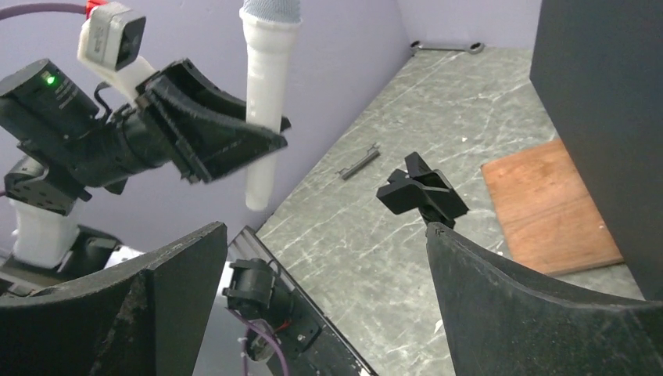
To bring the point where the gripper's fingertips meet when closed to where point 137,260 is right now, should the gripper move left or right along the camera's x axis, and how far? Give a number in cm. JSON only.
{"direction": "left", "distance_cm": 5.3}

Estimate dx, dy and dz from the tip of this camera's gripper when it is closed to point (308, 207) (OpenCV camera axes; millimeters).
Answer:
(-64, 32, 659)

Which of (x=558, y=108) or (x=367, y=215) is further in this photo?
(x=367, y=215)

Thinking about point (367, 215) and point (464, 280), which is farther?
point (367, 215)

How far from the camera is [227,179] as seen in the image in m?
0.81

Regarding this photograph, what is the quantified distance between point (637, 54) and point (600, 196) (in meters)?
0.18

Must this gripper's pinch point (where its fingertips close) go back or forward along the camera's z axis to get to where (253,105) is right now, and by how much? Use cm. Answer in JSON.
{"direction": "forward", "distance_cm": 16.2}

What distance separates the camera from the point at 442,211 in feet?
0.80

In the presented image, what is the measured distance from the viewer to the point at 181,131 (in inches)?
11.79

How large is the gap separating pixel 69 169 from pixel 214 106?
15.6 cm

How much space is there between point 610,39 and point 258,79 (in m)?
0.39

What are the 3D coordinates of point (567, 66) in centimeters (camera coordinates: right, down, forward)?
(33.3, -17.4, 48.6)

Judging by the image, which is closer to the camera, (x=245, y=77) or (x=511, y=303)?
(x=511, y=303)

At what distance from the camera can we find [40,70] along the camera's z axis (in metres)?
0.27

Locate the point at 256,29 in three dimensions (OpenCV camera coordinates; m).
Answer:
(-0.062, -0.121, 0.261)

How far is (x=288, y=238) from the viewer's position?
0.78 m

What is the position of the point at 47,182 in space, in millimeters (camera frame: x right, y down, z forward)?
(-282, -4, 326)

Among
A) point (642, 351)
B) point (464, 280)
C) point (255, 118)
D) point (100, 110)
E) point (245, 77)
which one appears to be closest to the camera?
point (642, 351)

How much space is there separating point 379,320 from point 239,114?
39.3 cm

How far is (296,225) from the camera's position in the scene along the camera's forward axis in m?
0.79

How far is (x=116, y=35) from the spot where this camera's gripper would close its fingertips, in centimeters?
23.8

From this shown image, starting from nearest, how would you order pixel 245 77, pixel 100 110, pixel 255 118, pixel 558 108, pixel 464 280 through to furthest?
pixel 464 280
pixel 255 118
pixel 558 108
pixel 100 110
pixel 245 77

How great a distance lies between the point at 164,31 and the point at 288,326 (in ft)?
1.95

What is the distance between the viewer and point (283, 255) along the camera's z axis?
75.9cm

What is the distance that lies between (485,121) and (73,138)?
66.0 cm

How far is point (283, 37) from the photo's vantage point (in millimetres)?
270

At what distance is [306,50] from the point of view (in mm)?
812
